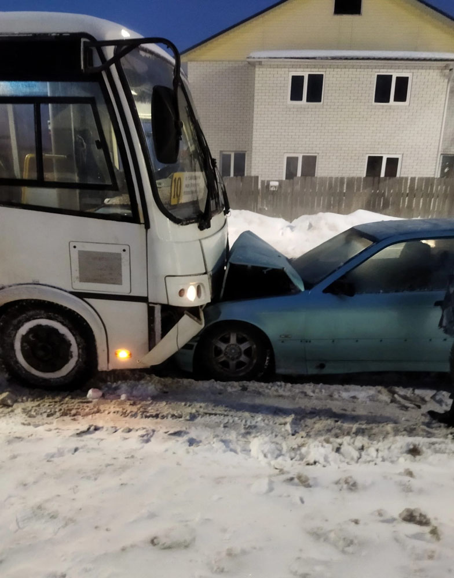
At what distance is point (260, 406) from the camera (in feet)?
13.3

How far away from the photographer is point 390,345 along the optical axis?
441 cm

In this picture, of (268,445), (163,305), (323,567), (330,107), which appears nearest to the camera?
(323,567)

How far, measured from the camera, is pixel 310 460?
3000mm

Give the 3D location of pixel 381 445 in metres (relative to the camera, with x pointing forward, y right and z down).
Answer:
(3.19, 1.10, 1.11)

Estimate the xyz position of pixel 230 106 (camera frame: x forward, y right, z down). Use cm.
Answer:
(1917, 14, -781)

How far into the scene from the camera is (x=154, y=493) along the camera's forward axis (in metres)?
2.60

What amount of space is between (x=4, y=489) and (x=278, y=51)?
18.3m

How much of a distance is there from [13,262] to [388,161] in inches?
680

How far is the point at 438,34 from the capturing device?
58.4ft

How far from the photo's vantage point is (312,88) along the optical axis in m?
17.4

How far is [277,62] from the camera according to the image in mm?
16812

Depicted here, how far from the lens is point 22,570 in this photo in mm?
2037

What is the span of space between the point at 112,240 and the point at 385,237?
2674 millimetres

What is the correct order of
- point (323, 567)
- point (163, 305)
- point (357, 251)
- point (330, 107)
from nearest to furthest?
point (323, 567) → point (163, 305) → point (357, 251) → point (330, 107)

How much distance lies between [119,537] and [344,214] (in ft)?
49.0

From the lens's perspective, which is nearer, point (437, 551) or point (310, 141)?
point (437, 551)

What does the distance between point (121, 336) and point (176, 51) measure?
233cm

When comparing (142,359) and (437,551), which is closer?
(437,551)

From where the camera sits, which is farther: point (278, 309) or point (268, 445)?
point (278, 309)

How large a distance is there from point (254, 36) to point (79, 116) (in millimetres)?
17449

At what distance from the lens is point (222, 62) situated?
18797mm

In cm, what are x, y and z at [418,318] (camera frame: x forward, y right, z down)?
(436, 185, 29)
